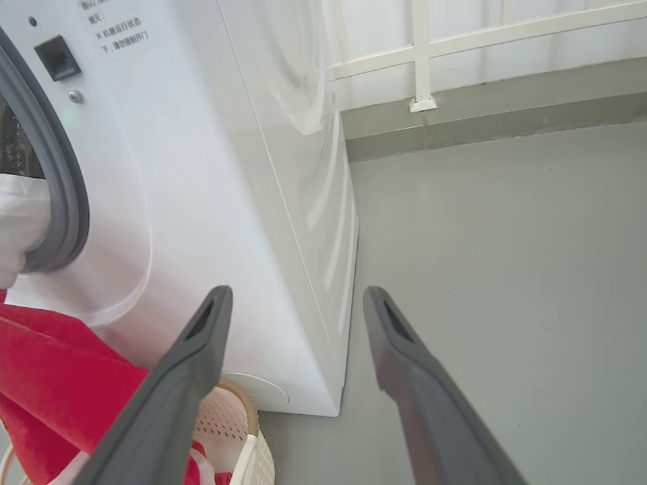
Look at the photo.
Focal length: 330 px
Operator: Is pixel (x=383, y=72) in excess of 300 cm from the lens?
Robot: nope
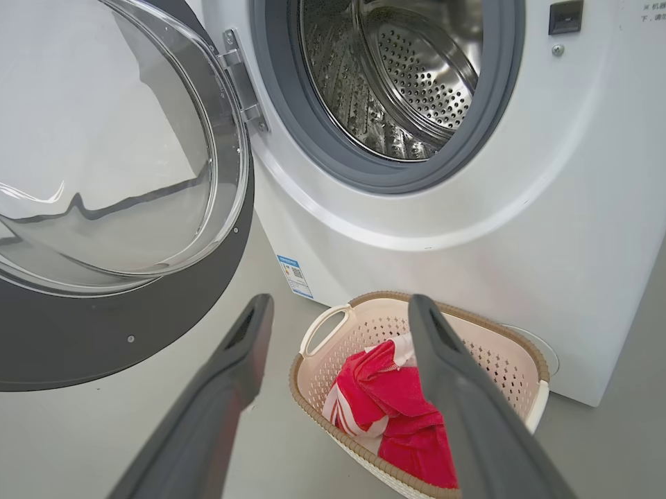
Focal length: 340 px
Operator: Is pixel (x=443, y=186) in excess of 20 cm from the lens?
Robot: yep
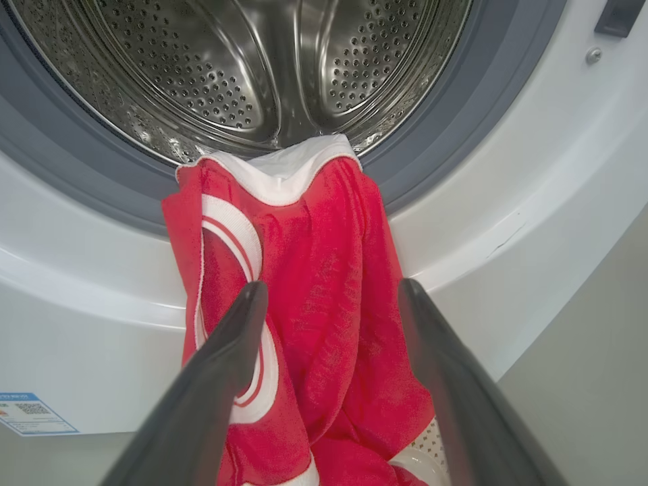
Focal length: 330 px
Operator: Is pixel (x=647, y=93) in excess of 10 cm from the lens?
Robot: yep
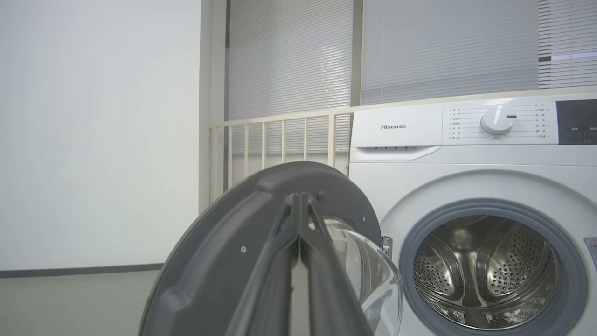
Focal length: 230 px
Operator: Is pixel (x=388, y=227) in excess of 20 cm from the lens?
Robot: yep
